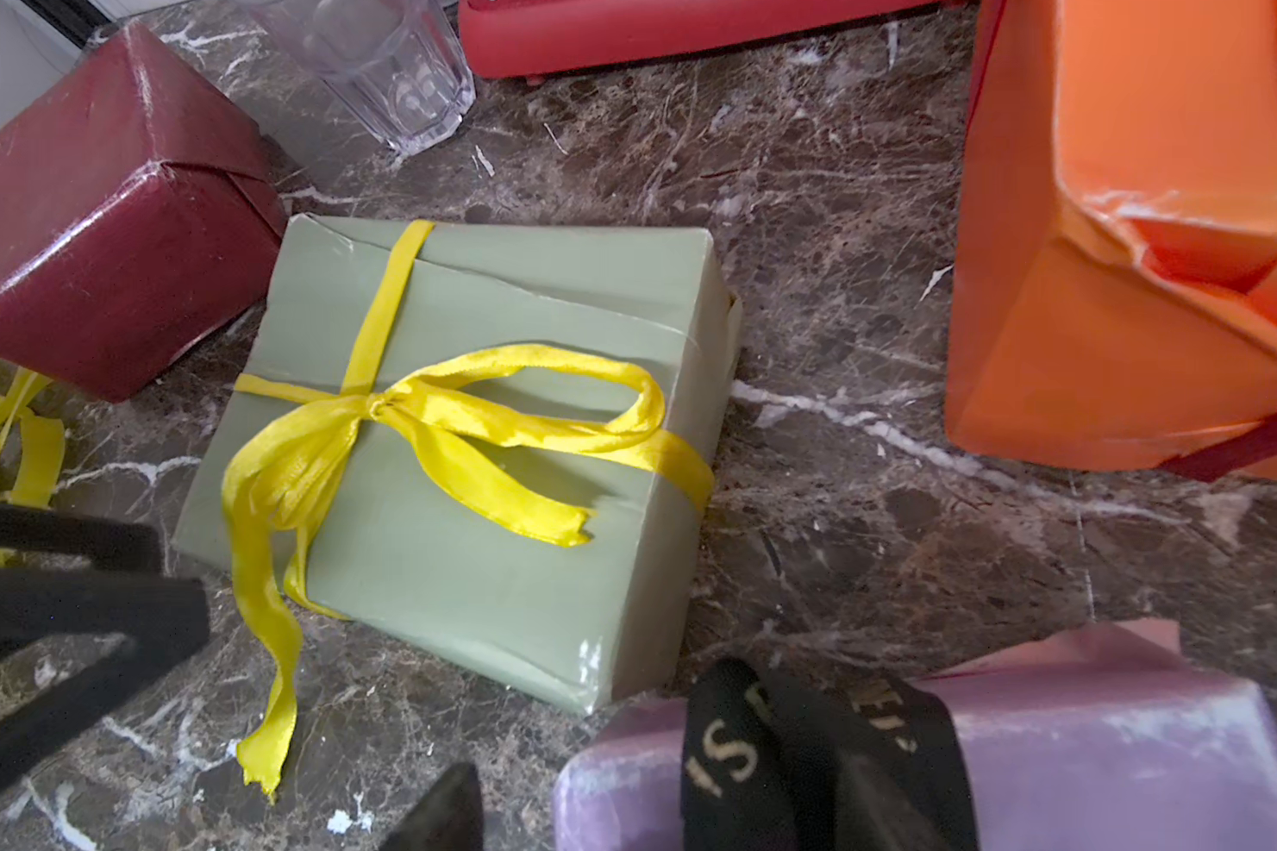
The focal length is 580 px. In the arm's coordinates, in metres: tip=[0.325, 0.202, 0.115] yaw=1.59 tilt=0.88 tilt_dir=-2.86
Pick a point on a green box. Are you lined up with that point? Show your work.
Green box: pixel (566, 622)
Where the gripper would land, going straight down: (670, 785)
Offset right in the image ~ -0.038 m
Offset up in the image ~ 0.031 m
Image right, in the arm's axes = (cos(yaw), sin(yaw)) = (cos(1.59), sin(1.59)) = (-0.019, 1.000)
Image up, in the arm's axes = (-sin(yaw), cos(yaw)) = (-1.000, -0.019)
Move = offset right * image right + offset up * image up = -0.038 * (-0.019, 1.000) + 0.031 * (-1.000, -0.019) = (-0.030, -0.039) m
Goal = tip + move = (0.325, 0.202) + (-0.030, -0.039) = (0.295, 0.163) m
Distance to move = sqrt((-0.030)**2 + (-0.039)**2) = 0.049 m
Lined up (within 0.02 m)? 0.049 >= 0.02, so no
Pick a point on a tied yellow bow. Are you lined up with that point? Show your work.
Tied yellow bow: pixel (284, 472)
Where the gripper would land, going straight down: (670, 785)
Offset right in the image ~ -0.125 m
Offset up in the image ~ 0.072 m
Image right, in the arm's axes = (cos(yaw), sin(yaw)) = (cos(1.59), sin(1.59)) = (-0.019, 1.000)
Image up, in the arm's axes = (-sin(yaw), cos(yaw)) = (-1.000, -0.019)
Move = offset right * image right + offset up * image up = -0.125 * (-0.019, 1.000) + 0.072 * (-1.000, -0.019) = (-0.070, -0.126) m
Goal = tip + move = (0.325, 0.202) + (-0.070, -0.126) = (0.255, 0.076) m
Distance to move = sqrt((-0.070)**2 + (-0.126)**2) = 0.144 m
Lined up (within 0.02 m)? 0.144 >= 0.02, so no
